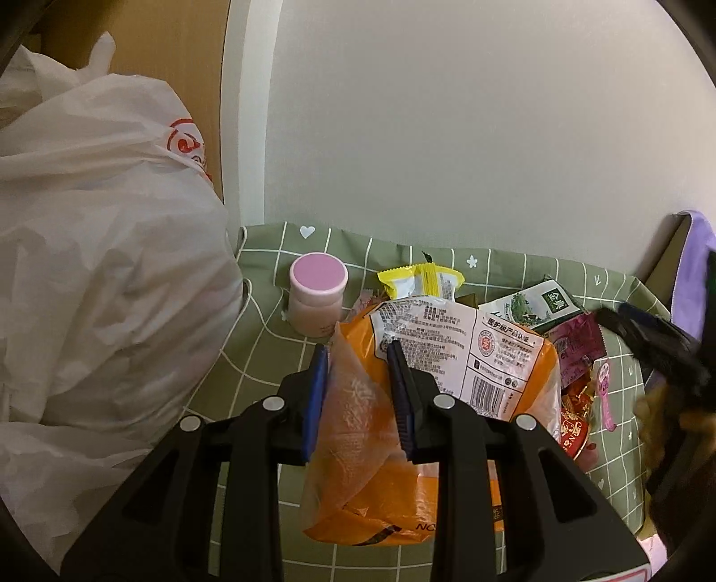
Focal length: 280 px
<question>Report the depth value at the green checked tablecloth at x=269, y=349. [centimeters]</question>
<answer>In this image, the depth of the green checked tablecloth at x=269, y=349 is roughly 23.6 cm.</answer>
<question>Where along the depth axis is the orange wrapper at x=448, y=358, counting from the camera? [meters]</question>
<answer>The range from the camera to the orange wrapper at x=448, y=358 is 0.124 m.</answer>
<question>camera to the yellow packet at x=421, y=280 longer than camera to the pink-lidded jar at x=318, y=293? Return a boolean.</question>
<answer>True</answer>
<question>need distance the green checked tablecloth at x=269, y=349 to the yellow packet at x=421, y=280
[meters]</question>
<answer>Going straight from the green checked tablecloth at x=269, y=349 to the yellow packet at x=421, y=280 covers 0.155 m.</answer>
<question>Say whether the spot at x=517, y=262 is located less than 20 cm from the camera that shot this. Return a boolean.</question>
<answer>False</answer>
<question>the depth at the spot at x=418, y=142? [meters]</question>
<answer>Seen from the camera, the spot at x=418, y=142 lies at a depth of 0.219 m.</answer>
